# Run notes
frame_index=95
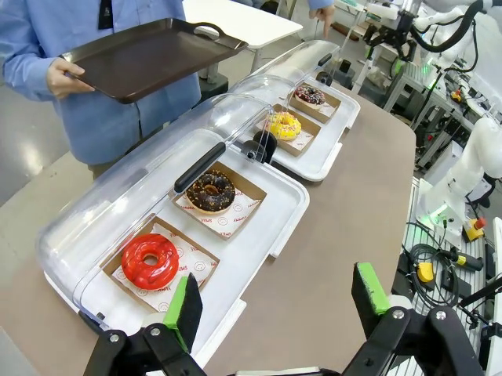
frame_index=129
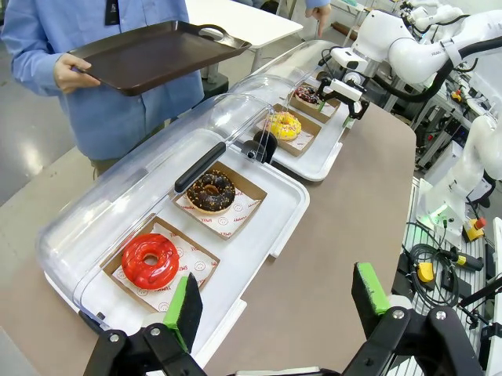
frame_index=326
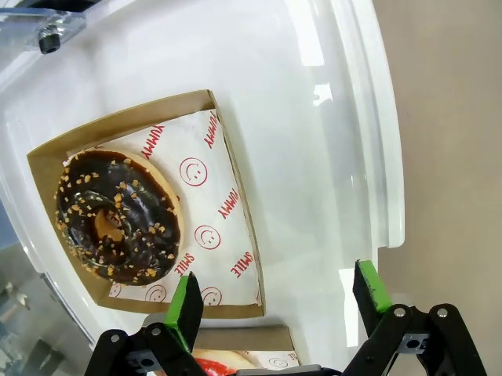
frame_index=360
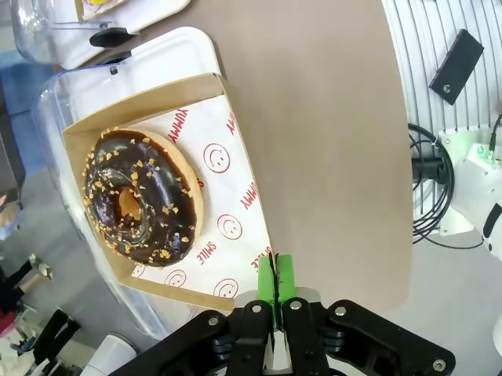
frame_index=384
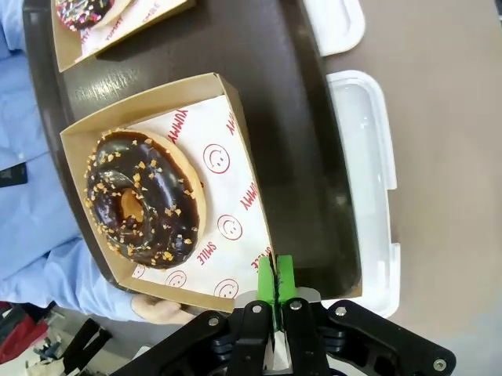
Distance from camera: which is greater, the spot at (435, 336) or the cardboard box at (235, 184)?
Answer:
the spot at (435, 336)
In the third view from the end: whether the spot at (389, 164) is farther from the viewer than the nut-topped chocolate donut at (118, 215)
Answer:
no
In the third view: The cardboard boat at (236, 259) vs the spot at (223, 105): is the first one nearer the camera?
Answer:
no
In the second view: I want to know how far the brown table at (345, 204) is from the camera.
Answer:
62.0cm
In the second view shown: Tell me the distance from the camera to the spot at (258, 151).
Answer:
57.5cm
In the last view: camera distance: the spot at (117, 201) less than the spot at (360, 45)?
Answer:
yes
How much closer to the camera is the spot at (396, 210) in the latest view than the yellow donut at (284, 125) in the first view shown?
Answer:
26.3cm
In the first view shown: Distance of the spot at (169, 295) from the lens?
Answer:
41.0cm
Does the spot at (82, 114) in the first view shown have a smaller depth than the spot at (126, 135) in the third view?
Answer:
no
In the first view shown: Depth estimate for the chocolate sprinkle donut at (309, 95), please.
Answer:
81.0cm
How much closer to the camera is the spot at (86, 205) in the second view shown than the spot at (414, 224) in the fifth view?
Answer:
11.8cm
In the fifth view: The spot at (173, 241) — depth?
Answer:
15.9cm
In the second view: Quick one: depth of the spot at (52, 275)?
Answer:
24.5cm
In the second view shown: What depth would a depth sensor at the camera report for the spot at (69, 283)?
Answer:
23.8cm
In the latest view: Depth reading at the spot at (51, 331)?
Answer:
415.8cm
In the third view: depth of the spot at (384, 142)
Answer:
12.0cm
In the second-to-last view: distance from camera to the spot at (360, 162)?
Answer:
39.4cm
